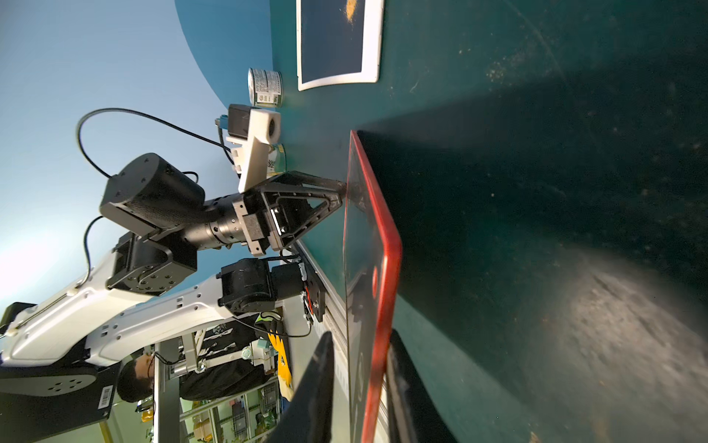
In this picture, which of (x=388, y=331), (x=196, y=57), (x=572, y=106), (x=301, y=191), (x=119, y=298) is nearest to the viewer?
(x=388, y=331)

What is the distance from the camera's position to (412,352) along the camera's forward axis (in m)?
0.217

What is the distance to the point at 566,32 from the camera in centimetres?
10.4

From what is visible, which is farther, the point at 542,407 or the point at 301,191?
the point at 301,191

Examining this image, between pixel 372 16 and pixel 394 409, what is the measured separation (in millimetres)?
259

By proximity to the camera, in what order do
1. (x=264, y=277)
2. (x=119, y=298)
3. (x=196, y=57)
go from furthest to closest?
(x=196, y=57) > (x=264, y=277) > (x=119, y=298)

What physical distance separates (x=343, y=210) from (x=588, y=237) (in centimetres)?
24.2

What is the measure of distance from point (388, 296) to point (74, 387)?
0.562 meters

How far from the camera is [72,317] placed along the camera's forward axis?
1.029 feet

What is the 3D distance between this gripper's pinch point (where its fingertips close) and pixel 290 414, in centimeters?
3.8

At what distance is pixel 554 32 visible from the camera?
10.8cm

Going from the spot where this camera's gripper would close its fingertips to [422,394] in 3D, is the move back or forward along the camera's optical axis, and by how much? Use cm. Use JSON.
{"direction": "back", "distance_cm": 3.0}

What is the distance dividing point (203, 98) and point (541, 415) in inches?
29.56

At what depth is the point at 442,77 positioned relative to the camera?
162mm

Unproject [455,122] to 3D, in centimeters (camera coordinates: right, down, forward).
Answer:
(6.4, -5.1, 15.7)

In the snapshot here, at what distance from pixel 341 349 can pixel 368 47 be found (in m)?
0.360

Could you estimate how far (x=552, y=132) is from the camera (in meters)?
0.112

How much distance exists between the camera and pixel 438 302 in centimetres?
18.3

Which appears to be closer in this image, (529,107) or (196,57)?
(529,107)

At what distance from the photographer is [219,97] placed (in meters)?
0.616

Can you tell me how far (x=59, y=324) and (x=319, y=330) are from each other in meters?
0.347

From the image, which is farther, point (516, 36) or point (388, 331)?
point (516, 36)

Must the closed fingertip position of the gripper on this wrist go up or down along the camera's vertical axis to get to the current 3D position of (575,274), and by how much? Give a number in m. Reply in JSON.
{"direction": "up", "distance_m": 0.024}

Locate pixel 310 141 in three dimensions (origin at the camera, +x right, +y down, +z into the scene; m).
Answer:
(-0.072, -0.103, 0.408)

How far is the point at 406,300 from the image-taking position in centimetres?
21.7

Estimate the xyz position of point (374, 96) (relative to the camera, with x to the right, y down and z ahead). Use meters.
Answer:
(0.018, -0.098, 0.234)

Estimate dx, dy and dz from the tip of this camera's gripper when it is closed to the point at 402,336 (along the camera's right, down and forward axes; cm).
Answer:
(4.4, 5.9, 13.3)
